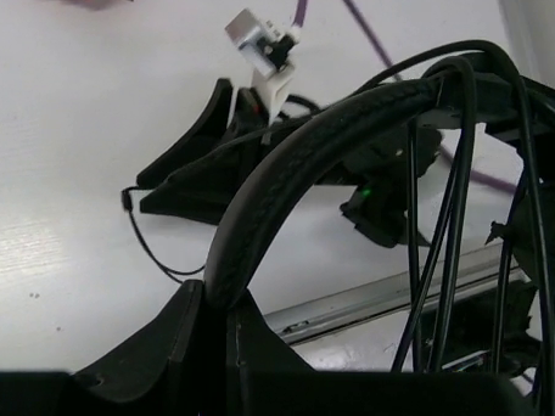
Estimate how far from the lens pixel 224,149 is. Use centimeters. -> About 36.6cm from the camera.
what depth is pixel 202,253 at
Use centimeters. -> Estimated at 51.9cm.
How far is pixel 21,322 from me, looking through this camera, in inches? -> The depth is 17.2in.
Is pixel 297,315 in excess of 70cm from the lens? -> no
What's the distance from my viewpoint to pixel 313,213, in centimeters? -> Somewhere near 58.1cm.
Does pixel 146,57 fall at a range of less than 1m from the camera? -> yes
